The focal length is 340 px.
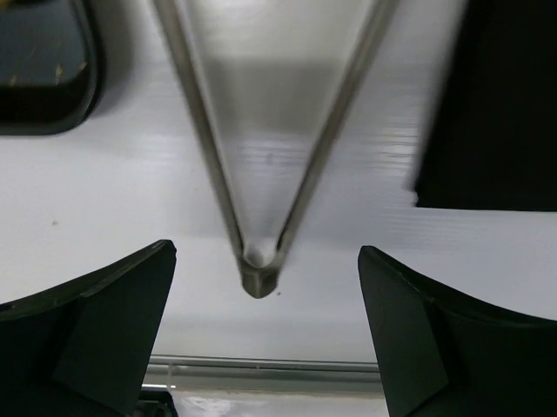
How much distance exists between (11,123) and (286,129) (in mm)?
121

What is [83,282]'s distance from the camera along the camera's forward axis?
0.098 meters

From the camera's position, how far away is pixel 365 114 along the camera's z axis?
15.9 cm

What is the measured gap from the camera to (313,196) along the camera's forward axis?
0.186m

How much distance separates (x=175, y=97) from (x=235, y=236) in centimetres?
8.6

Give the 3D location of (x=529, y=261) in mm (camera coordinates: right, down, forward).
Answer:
(154, 31, 207)

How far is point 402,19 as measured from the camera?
13.5 centimetres

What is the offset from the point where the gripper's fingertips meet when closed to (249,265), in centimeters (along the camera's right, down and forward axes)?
(-1.3, 1.8, 6.9)

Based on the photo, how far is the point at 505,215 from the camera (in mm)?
188

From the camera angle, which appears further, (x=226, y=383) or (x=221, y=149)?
(x=226, y=383)

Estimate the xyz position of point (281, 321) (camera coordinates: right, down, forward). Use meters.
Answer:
(0.002, 0.081, 0.252)

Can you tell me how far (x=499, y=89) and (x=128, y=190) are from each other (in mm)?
186

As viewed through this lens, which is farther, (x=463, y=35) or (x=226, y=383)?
(x=226, y=383)

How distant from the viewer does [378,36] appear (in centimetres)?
13.9

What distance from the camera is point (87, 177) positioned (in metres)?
0.186

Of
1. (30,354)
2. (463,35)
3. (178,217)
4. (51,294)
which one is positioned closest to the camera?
(30,354)

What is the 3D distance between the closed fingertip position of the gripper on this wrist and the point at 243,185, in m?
0.048

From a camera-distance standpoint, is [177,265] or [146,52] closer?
[146,52]

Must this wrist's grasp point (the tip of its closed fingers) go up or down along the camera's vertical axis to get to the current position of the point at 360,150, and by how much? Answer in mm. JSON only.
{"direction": "up", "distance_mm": 47}

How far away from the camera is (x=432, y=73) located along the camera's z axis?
14.6 centimetres

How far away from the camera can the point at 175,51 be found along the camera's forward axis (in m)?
0.146

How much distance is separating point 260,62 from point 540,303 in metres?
0.238

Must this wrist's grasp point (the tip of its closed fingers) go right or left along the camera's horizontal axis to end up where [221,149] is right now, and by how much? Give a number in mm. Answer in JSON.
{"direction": "left", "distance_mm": 23}

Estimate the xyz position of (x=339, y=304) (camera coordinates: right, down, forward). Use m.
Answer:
(0.043, 0.065, 0.237)

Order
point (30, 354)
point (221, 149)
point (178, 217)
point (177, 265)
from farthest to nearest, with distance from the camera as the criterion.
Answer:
point (177, 265)
point (178, 217)
point (221, 149)
point (30, 354)

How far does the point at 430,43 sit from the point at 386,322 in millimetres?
113

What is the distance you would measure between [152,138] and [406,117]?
12.3 cm
